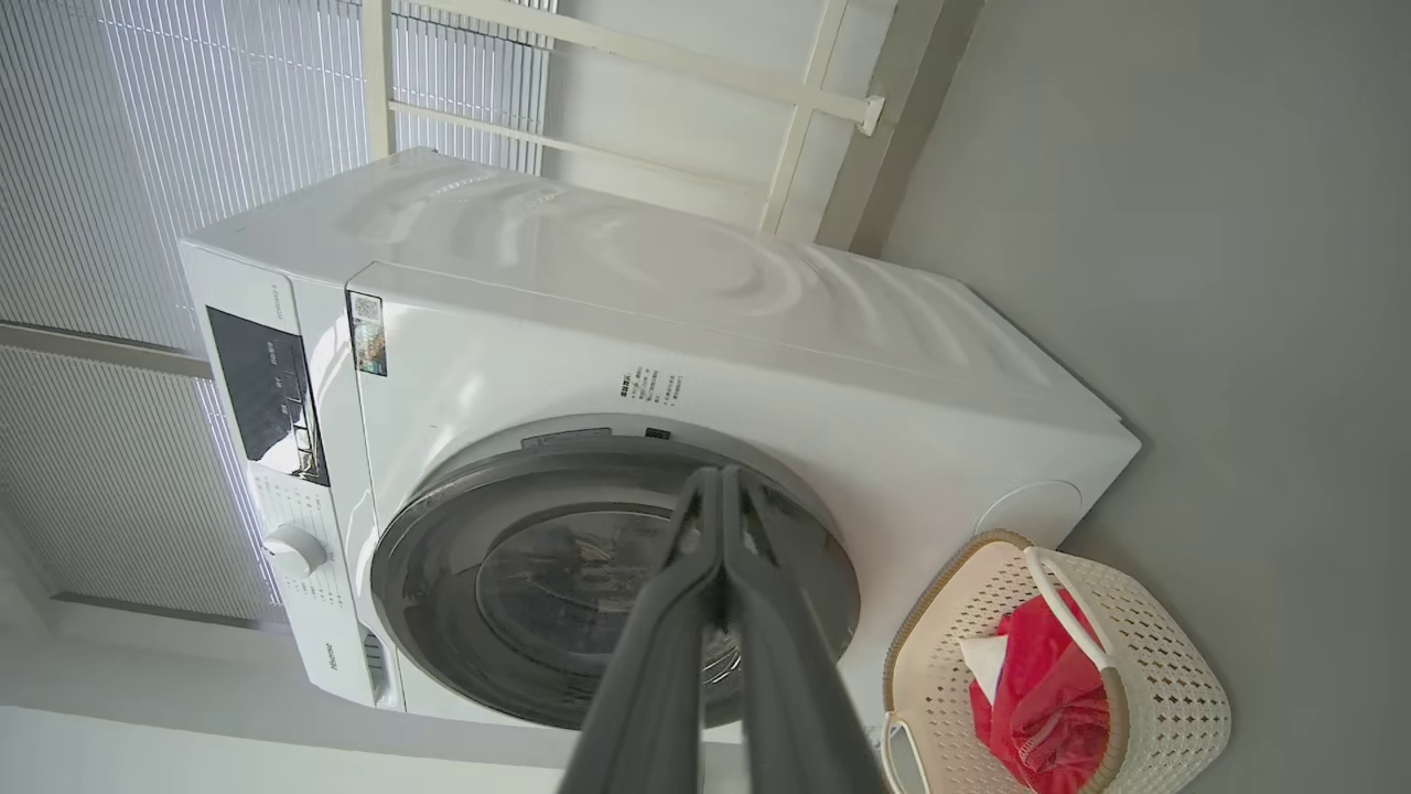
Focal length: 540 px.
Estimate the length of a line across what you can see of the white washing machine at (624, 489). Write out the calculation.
Physical size: about 64.5 cm
Edge pixels: (566, 728), (691, 216)
Size in the image = sqrt((691 - 566)^2 + (728 - 216)^2) = 527 px
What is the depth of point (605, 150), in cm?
115.0
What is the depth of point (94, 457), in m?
1.501
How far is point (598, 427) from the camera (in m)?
0.429
